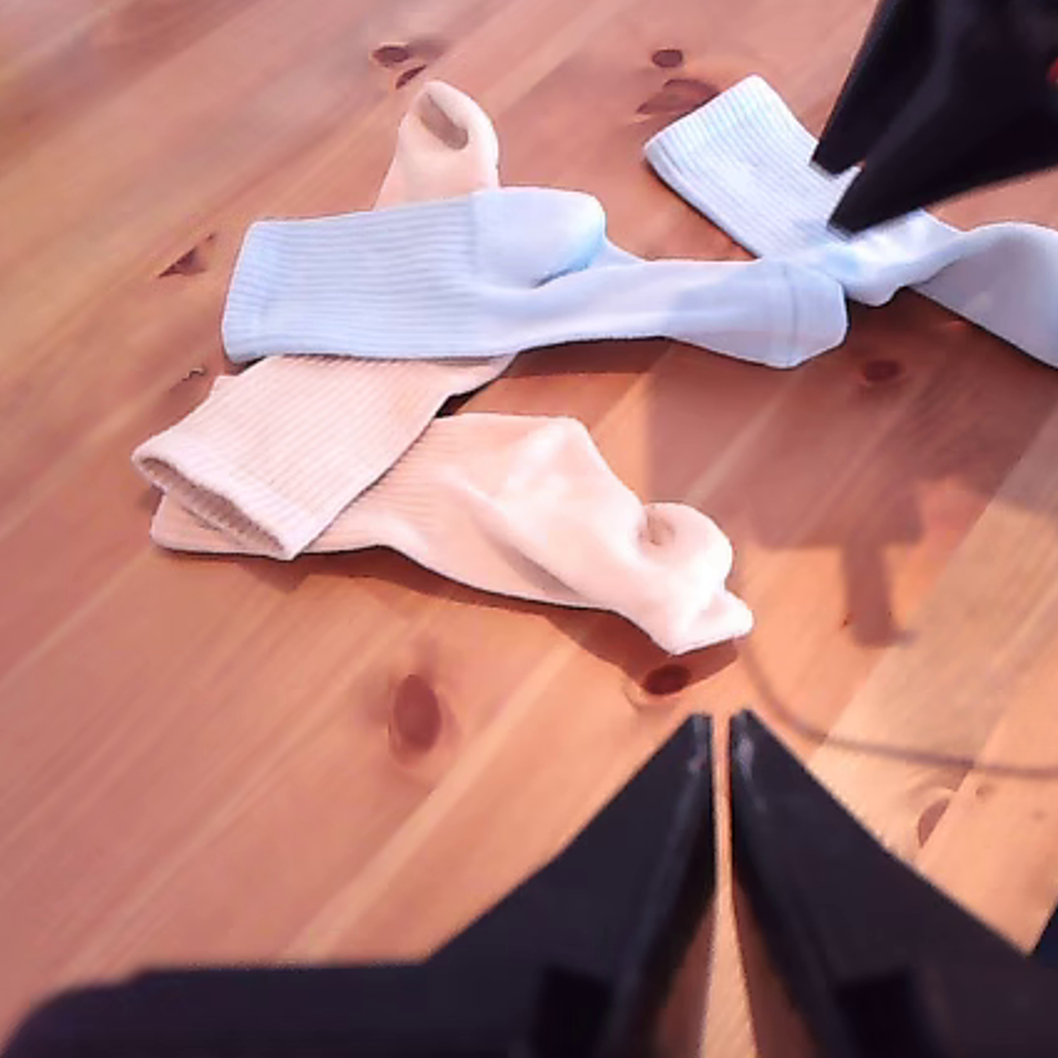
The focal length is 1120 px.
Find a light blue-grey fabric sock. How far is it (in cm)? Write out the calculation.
Pixel: (494, 272)
Edges: (235, 272), (833, 278)
Apparent size = √((833 - 235)² + (278 - 272)²) = 598 px
Real size ≈ 23.4 cm
Depth = focal length × real size / apparent size = 1120 × 23.4 / 598 = 43.8 cm
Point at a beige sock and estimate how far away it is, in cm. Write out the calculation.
Pixel: (509, 504)
Edges: (527, 598), (576, 421)
Apparent size = √((576 - 527)² + (598 - 421)²) = 184 px
Real size ≈ 6.9 cm
Depth = focal length × real size / apparent size = 1120 × 6.9 / 184 = 42.0 cm
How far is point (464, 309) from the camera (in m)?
0.430
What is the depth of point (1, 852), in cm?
35.0
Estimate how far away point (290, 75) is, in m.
0.522
